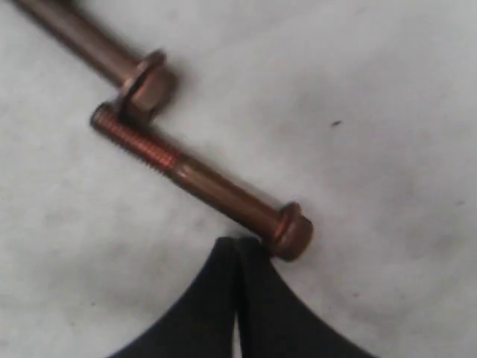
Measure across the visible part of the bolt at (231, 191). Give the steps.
Actual size: about 7.3 cm
Edges: (107, 103), (307, 244)
Size in pixels = sqrt((307 - 107)^2 + (244 - 103)^2) = 245 px
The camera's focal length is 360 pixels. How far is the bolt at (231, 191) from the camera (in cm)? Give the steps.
Depth = focal length * actual size / size in pixels = 360 * 7.3 / 245 = 10.7 cm
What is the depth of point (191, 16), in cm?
10.3
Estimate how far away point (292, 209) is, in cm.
11.4
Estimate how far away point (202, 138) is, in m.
0.11
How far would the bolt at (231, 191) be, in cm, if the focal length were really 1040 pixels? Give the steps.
Depth = focal length * actual size / size in pixels = 1040 * 7.3 / 245 = 31.0 cm
